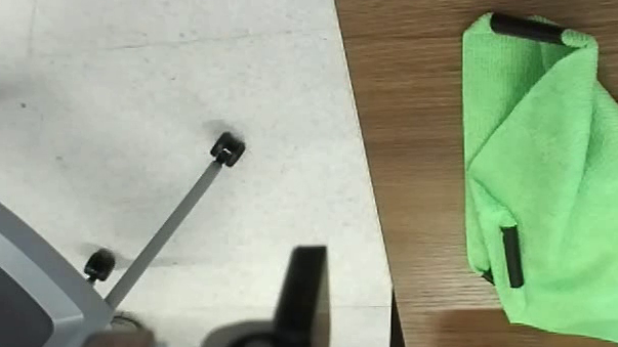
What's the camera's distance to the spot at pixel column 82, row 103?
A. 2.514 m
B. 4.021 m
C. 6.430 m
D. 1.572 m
D
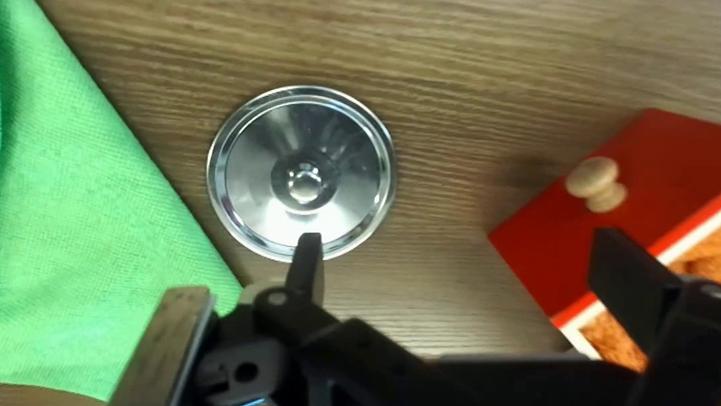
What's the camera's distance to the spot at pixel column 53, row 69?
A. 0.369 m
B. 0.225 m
B
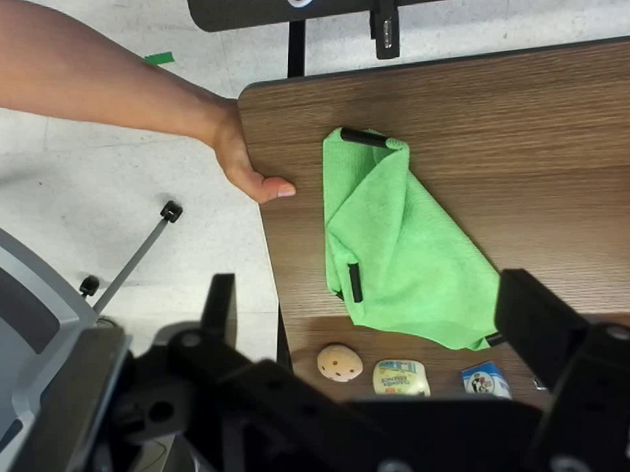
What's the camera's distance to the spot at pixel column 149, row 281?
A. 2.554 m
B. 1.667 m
B
